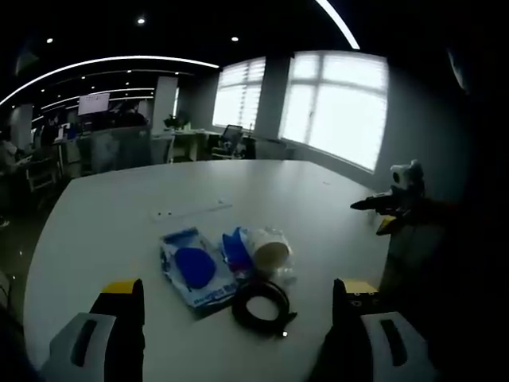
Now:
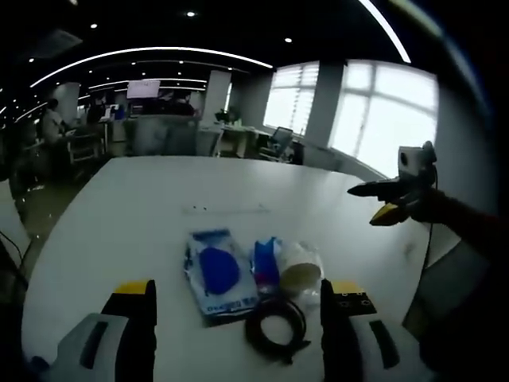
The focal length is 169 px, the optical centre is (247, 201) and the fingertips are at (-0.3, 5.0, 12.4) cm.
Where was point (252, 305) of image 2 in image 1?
[234, 290]
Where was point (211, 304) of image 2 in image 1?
[196, 297]
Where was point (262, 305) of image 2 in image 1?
[243, 288]
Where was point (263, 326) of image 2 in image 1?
[249, 307]
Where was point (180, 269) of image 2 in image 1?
[160, 272]
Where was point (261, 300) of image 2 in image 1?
[240, 284]
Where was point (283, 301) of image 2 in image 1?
[261, 282]
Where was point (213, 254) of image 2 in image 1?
[187, 253]
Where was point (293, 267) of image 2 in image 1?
[261, 249]
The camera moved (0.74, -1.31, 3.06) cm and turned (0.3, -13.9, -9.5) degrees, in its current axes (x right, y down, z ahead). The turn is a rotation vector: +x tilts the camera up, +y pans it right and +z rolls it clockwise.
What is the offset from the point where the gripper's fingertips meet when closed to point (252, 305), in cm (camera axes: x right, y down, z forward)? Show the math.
In image 1: (234, 290)
Lens distortion: too large to triangulate
Depth by eye ~ 25.5 cm
Right of the camera ~ 0.9 cm
Down from the camera ~ 18.1 cm
Offset = (right, down, depth) - fingertips = (0.9, 18.1, 25.5) - (-0.3, 5.0, 12.4) = (1.2, 13.1, 13.1) cm
Between the fingers? no
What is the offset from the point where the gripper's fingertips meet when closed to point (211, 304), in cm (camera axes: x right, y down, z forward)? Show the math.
In image 1: (196, 297)
Lens distortion: too large to triangulate
Depth by eye ~ 24.9 cm
Right of the camera ~ -6.3 cm
Down from the camera ~ 17.8 cm
Offset = (right, down, depth) - fingertips = (-6.3, 17.8, 24.9) - (-0.3, 5.0, 12.4) = (-6.0, 12.8, 12.5) cm
Between the fingers? no
